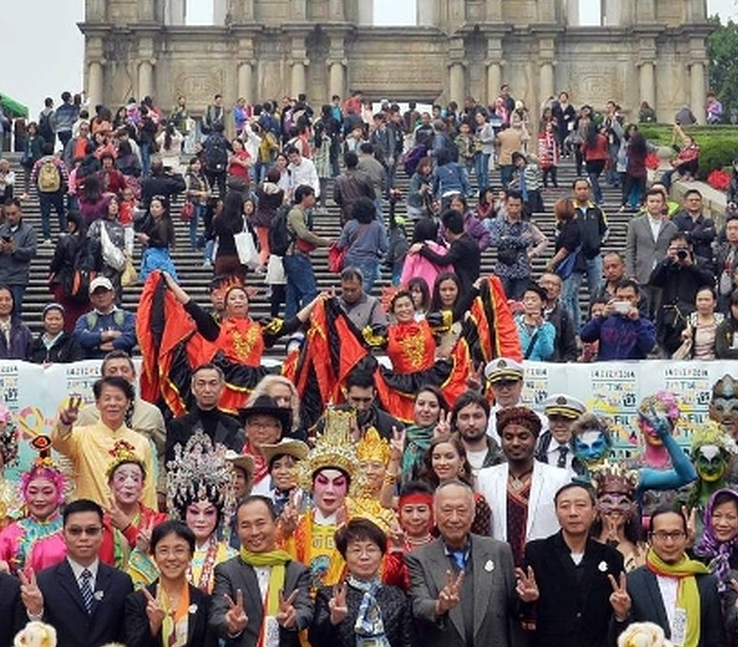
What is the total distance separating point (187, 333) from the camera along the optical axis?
1258cm

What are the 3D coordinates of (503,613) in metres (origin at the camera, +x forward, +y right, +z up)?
(8.05, 0.61, -1.31)

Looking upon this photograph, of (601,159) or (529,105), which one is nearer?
(601,159)

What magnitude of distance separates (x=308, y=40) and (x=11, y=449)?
41.8m

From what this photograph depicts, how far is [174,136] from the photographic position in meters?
35.8

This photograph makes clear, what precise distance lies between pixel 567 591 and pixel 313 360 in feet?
14.9

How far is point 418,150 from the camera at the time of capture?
85.1 feet

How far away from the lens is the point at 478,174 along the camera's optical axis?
26472mm

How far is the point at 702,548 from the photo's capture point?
8.33m

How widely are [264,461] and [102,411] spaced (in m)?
1.08

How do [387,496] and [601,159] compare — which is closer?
[387,496]

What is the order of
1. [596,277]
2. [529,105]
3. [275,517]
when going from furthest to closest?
[529,105], [596,277], [275,517]

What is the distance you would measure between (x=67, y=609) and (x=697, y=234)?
10.0 meters

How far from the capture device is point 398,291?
41.6 ft

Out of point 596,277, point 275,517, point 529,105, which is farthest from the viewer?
point 529,105

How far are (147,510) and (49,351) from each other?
14.6 feet

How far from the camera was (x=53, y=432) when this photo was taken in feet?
34.1

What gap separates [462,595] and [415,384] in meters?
4.15

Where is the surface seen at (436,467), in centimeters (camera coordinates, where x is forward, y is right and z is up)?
(875, 33, -70)

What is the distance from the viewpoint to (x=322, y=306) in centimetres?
1240

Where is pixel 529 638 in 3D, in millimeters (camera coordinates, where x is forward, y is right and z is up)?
(8284, 739, -1461)

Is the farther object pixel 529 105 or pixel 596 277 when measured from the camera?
pixel 529 105

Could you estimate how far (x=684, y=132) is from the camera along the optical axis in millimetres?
38106
